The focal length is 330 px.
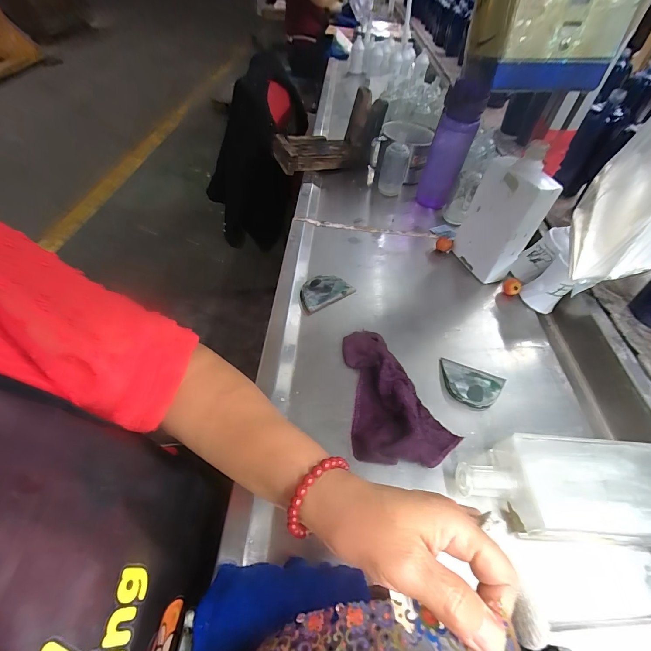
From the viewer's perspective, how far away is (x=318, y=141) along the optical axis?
0.817 metres

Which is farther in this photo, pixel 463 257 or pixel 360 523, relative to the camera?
pixel 463 257

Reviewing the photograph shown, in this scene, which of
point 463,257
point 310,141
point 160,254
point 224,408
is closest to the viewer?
point 224,408

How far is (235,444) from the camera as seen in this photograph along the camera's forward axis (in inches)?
9.73

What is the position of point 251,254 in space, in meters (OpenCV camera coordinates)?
(-0.374, -0.361, 1.648)

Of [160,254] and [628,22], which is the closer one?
[628,22]

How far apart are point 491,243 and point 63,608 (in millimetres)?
617

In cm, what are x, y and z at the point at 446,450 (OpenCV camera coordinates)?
(13.5, 14.1, 36.6)

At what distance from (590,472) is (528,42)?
19.48 inches

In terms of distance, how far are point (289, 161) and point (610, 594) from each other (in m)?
0.831

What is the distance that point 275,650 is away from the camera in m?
0.190

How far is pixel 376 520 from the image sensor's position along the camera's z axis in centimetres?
18.5

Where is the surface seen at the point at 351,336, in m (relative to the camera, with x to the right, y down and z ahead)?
(0.037, 0.015, 0.461)

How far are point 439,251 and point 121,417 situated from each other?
572 mm

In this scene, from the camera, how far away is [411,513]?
0.617ft

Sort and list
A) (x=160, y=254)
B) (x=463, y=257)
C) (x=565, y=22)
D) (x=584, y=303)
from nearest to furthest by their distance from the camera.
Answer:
1. (x=565, y=22)
2. (x=584, y=303)
3. (x=463, y=257)
4. (x=160, y=254)

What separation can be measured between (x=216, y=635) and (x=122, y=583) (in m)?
0.078

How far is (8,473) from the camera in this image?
0.160m

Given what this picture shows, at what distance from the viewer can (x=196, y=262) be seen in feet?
5.706

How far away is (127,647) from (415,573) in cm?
17.4

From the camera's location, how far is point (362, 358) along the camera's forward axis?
1.413 feet

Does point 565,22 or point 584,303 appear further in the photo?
point 584,303

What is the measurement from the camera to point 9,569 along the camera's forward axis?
15.3cm
